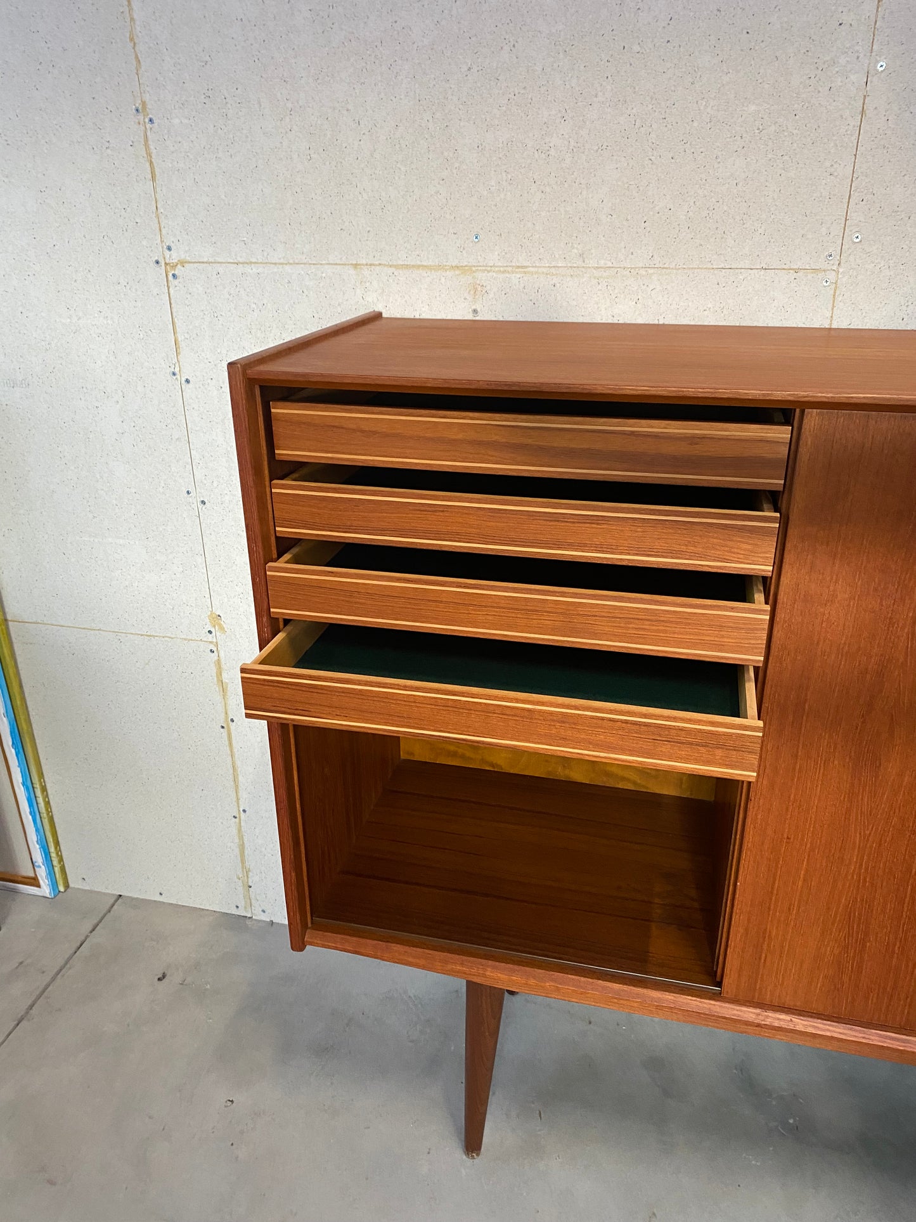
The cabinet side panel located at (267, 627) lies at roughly 113.4cm from the camera.
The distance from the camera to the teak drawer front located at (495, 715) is 105.6cm.
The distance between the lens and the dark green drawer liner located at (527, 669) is 115.3cm.
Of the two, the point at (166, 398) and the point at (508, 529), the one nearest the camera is the point at (508, 529).
